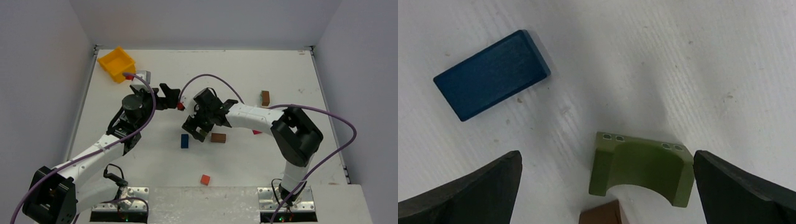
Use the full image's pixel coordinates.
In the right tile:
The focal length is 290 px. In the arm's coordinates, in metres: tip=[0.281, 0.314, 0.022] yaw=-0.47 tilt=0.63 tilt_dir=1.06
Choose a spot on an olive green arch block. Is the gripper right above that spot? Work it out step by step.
Olive green arch block: at (643, 171)
Going straight down, the gripper lands at: (608, 140)
Error right in the picture ≈ 0.022 m
Error up in the picture ≈ -0.024 m
Picture right, in the arm's axes = (cos(yaw), sin(yaw)) = (cos(-0.47), sin(-0.47)) = (0.892, -0.453)
Picture up, in the arm's axes = (-sin(yaw), cos(yaw)) = (0.453, 0.892)
Move = error right · picture right + error up · picture up = 0.022 · (0.892, -0.453) + (-0.024) · (0.453, 0.892) = (0.009, -0.031) m
New position = tip + move = (0.281, 0.314) + (0.009, -0.031) = (0.290, 0.283) m
Length of the move = √(0.009² + (-0.031)²) = 0.032 m
Lined up (within 0.02 m)? 0.032 ≥ 0.02, so no
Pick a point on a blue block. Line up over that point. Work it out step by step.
Blue block: at (491, 74)
Going straight down, the gripper lands at: (608, 140)
Error right in the picture ≈ -0.066 m
Error up in the picture ≈ 0.036 m
Picture right, in the arm's axes = (cos(yaw), sin(yaw)) = (cos(-0.47), sin(-0.47)) = (0.892, -0.453)
Picture up, in the arm's axes = (-sin(yaw), cos(yaw)) = (0.453, 0.892)
Move = error right · picture right + error up · picture up = -0.066 · (0.892, -0.453) + 0.036 · (0.453, 0.892) = (-0.043, 0.062) m
New position = tip + move = (0.281, 0.314) + (-0.043, 0.062) = (0.238, 0.376) m
Length of the move = √((-0.043)² + 0.062²) = 0.075 m
Already lined up (within 0.02 m)? 0.075 ≥ 0.02, so no
